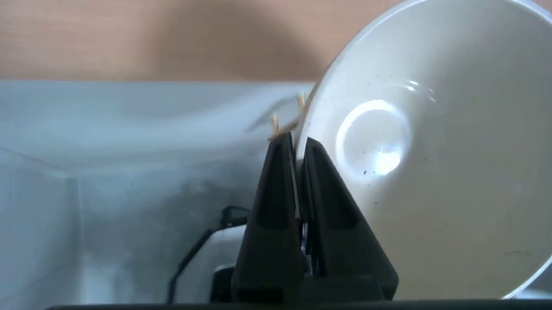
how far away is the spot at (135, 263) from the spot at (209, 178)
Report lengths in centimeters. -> 33.3 centimeters.
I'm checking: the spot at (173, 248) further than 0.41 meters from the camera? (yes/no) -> Yes.
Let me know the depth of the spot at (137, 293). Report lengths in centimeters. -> 82.2 centimeters.
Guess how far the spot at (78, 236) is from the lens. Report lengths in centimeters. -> 75.5 centimeters.
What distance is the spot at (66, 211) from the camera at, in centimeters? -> 69.5 centimeters.
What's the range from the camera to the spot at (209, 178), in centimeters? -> 95.2 centimeters.
